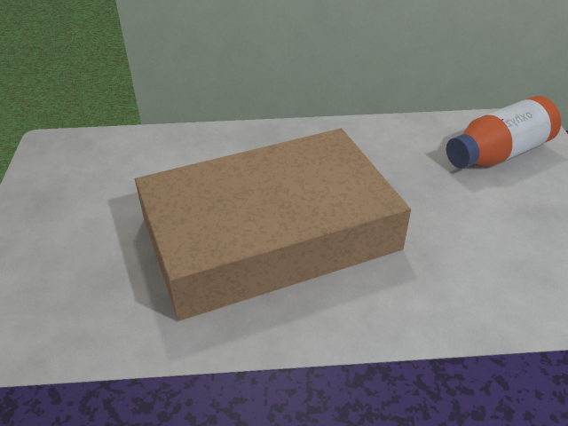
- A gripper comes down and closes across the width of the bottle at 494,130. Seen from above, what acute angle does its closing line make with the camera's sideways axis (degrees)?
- 60°.
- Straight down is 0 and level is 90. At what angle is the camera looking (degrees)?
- 48°.
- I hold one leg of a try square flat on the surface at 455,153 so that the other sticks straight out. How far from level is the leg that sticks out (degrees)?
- 0°.
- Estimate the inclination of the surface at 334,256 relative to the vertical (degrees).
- 0°.
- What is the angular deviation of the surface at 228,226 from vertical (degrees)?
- 90°.
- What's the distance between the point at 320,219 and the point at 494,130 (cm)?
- 20.7 centimeters.
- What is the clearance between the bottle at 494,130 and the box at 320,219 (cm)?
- 9.5 centimeters.
